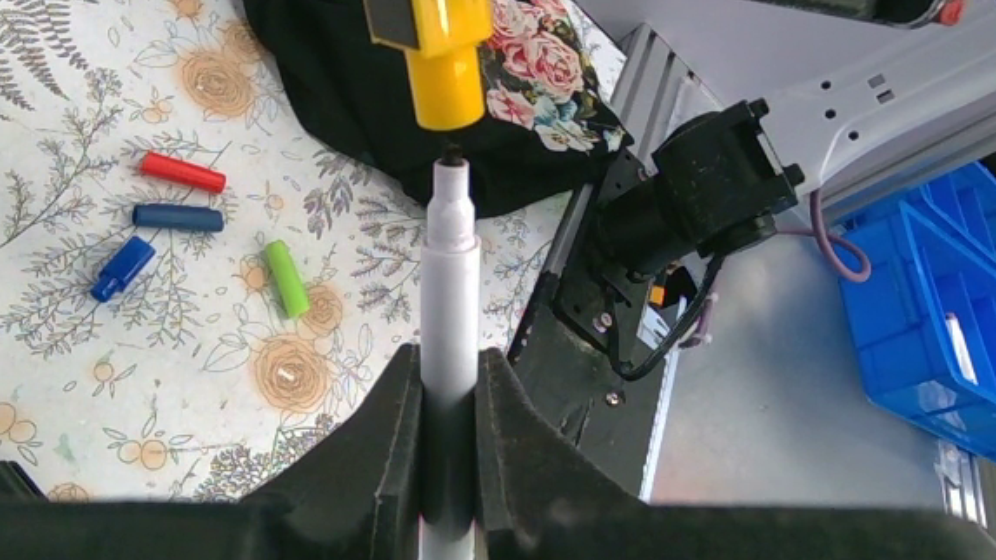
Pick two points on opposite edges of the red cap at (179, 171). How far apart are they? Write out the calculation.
True span ≈ 4.0 cm
Opposite edges: (143, 162), (224, 183)
Span in pixels = √((224 - 143)² + (183 - 162)²) = 84 px
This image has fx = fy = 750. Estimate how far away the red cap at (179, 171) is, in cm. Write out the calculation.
Distance from the camera = focal length · true span / span in pixels = 750 · 4.0 / 84 = 35.7 cm
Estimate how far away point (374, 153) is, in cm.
45.6
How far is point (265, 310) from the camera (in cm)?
38.2
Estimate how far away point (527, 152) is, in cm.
52.4
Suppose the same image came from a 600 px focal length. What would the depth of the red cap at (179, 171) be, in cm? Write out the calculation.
Distance from the camera = focal length · true span / span in pixels = 600 · 4.0 / 84 = 28.6 cm
